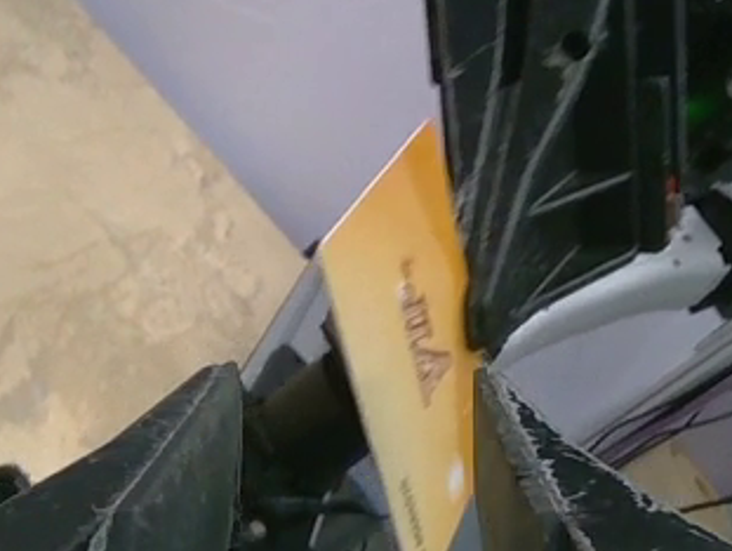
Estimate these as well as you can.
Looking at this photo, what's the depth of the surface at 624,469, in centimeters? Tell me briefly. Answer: The surface at 624,469 sits 83.6 centimeters from the camera.
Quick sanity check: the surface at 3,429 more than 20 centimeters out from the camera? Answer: yep
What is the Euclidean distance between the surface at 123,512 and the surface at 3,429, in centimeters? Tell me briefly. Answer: The estimated distance from the surface at 3,429 to the surface at 123,512 is 34.2 centimeters.
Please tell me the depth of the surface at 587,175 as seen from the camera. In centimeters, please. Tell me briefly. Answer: The range from the camera to the surface at 587,175 is 25.4 centimeters.
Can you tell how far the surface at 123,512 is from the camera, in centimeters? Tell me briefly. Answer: The surface at 123,512 sits 9.0 centimeters from the camera.
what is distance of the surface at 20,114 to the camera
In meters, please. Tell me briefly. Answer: Measured from the camera, the surface at 20,114 is 0.570 meters away.
